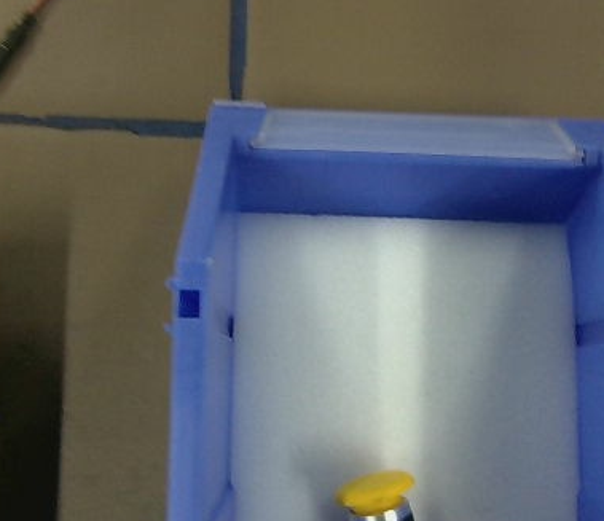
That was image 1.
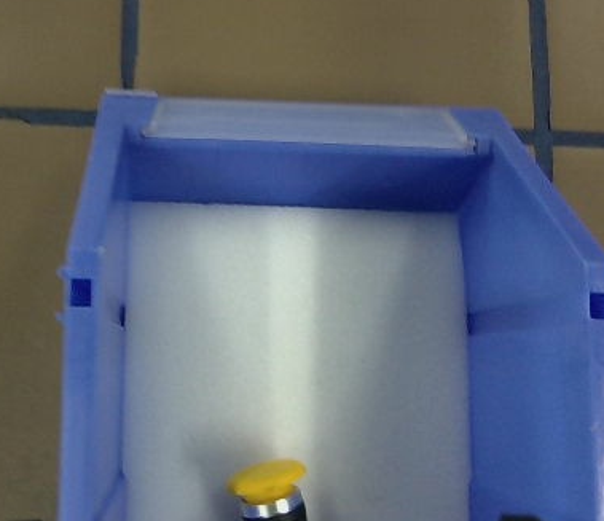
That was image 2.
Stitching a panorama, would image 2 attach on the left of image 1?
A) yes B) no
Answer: B
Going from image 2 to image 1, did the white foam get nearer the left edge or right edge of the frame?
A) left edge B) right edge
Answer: B
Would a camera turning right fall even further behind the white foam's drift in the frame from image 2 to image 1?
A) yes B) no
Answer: B
